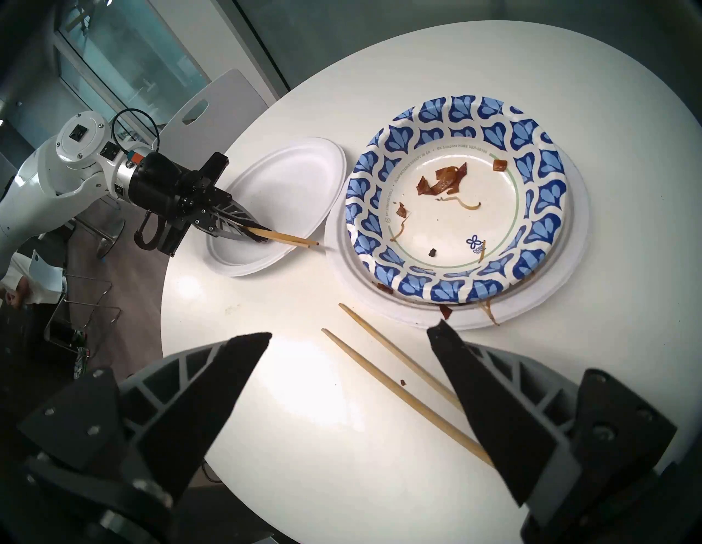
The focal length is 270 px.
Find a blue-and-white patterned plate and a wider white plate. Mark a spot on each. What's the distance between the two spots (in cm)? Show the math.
Blue-and-white patterned plate: at (447, 131), depth ≈ 23.9 cm
Wider white plate: at (291, 189), depth ≈ 40.1 cm
Gap in the image plane ≈ 17.9 cm
Depth gap = 40.1 - 23.9 = 16.2 cm
Total distance = √(gap in the image plane² + depth gap²) = √(17.9² + 16.2²) = 24.1 cm
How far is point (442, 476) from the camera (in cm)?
16.7
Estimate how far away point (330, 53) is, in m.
0.91
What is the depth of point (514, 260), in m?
0.18
